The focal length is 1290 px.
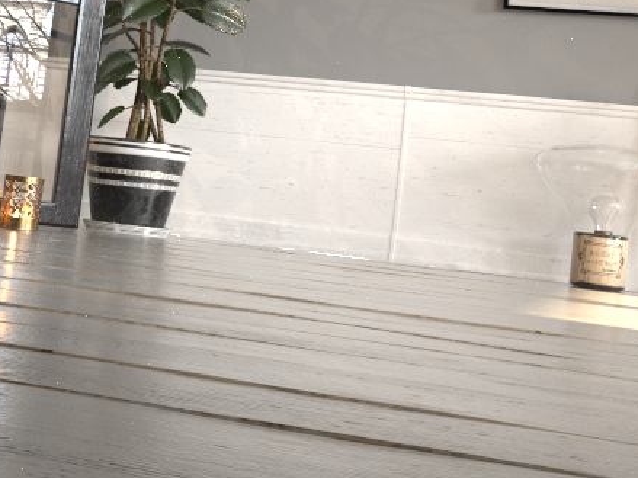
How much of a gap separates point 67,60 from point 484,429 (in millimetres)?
2899

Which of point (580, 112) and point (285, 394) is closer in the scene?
point (285, 394)

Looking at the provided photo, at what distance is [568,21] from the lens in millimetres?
4289

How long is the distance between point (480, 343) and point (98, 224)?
8.58ft

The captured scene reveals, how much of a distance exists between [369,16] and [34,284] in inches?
115

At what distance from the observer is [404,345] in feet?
4.81

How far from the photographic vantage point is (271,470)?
0.69 metres

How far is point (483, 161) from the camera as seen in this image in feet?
14.3

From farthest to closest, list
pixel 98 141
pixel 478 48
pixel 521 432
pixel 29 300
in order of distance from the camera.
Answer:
pixel 478 48 → pixel 98 141 → pixel 29 300 → pixel 521 432

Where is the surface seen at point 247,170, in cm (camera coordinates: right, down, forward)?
(-25, -24, 455)

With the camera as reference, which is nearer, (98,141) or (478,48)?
(98,141)

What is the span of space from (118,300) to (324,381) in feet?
2.00

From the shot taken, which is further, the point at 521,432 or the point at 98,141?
the point at 98,141

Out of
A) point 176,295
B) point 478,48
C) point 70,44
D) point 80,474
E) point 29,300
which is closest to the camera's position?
point 80,474

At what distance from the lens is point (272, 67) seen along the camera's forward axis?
14.9 ft

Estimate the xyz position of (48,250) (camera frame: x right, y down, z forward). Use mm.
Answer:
(-532, 23, 2537)

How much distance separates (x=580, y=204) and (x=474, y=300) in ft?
4.63

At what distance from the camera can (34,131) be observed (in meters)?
3.59

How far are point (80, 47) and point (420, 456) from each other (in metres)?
3.01

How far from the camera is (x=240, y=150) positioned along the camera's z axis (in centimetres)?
455

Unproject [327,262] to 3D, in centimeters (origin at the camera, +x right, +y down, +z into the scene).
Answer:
(2, 6, 365)

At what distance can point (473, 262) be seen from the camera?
14.3 ft

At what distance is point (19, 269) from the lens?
189 cm
